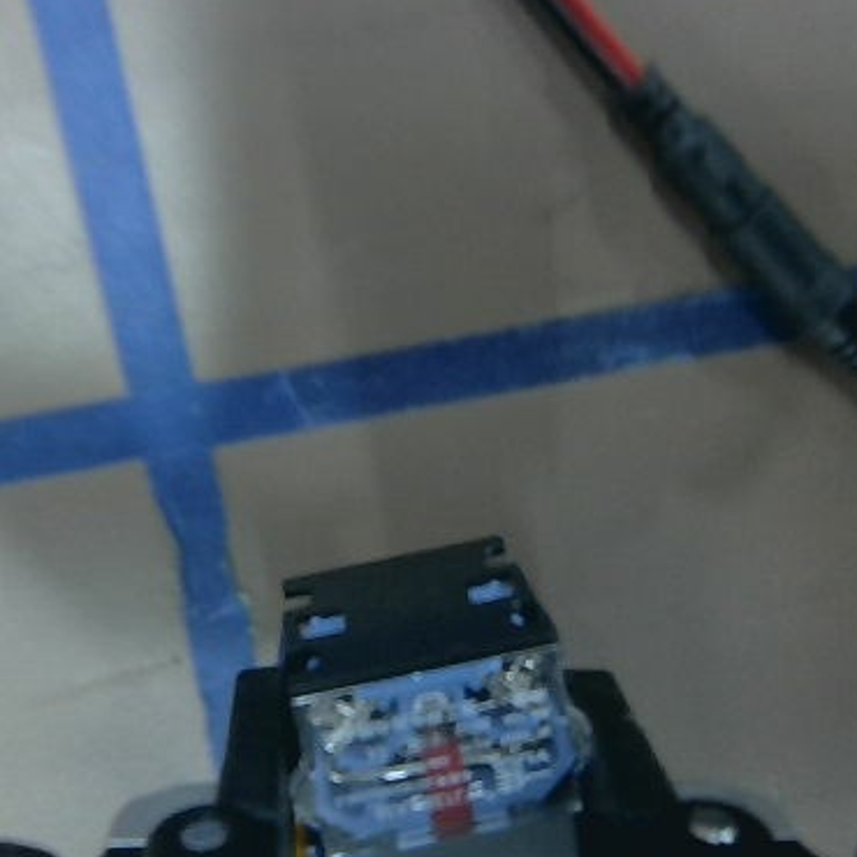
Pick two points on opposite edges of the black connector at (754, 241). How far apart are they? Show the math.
Actual size: about 1.1 cm
Endpoints: (733, 261), (789, 210)
Apparent size = sqrt((789 - 733)^2 + (261 - 210)^2) = 76 px
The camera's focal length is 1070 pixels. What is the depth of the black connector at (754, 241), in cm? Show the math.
Distance from the camera = focal length * actual size / apparent size = 1070 * 1.1 / 76 = 15.5 cm
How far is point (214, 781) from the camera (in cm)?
17.4
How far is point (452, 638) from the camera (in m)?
0.132
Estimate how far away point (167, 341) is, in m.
0.155
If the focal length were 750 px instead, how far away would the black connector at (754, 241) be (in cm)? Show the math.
Distance from the camera = focal length * actual size / apparent size = 750 * 1.1 / 76 = 10.9 cm
